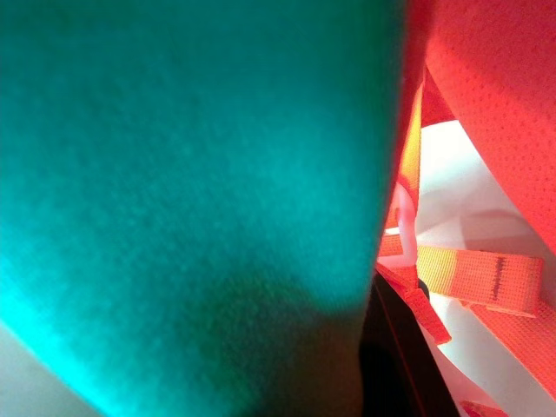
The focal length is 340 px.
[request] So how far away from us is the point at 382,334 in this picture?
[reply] 6.7 centimetres
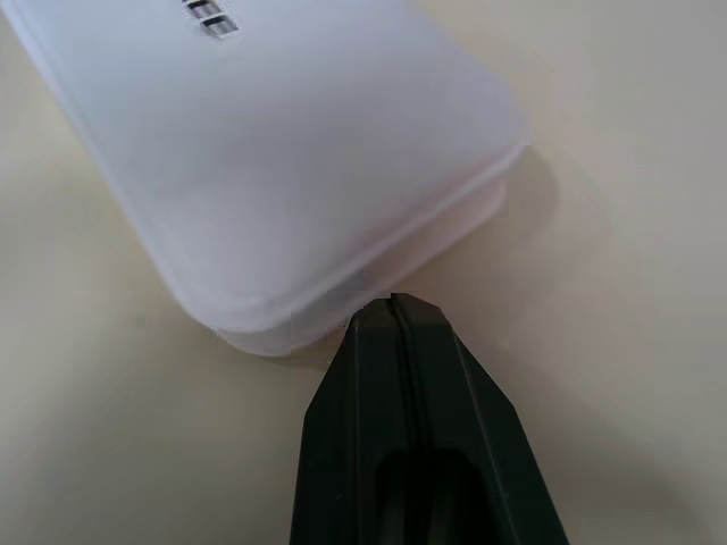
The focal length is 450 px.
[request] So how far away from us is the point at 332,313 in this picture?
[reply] 8.7 centimetres
